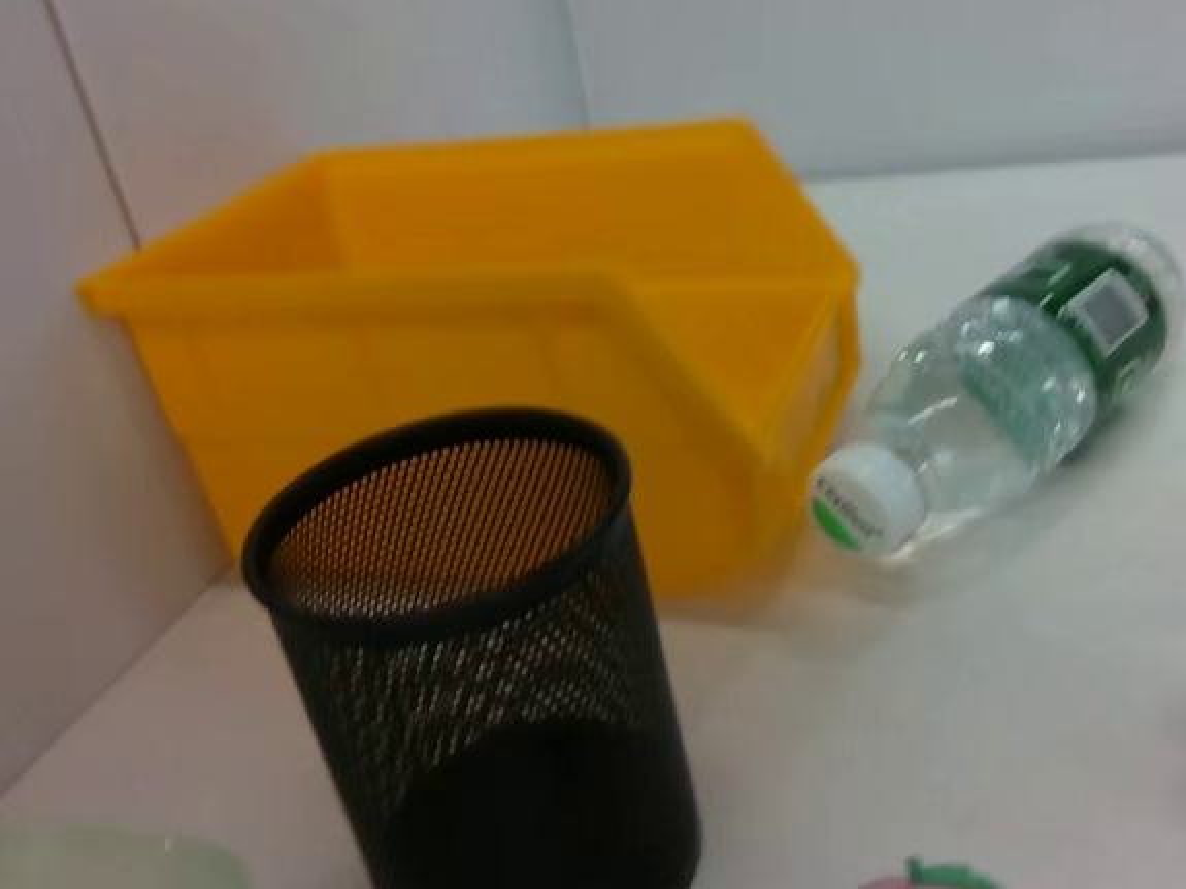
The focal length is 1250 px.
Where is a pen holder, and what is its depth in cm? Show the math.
Location: (479, 659)
Opposite edges: (304, 703), (656, 634)
Size in pixels = √((656 − 304)² + (703 − 634)²) = 359 px
Real size ≈ 7.4 cm
Depth = focal length × real size / size in pixels = 1250 × 7.4 / 359 = 25.8 cm
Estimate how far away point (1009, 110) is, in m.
0.72
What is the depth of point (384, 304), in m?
0.36
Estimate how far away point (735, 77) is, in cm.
75.8
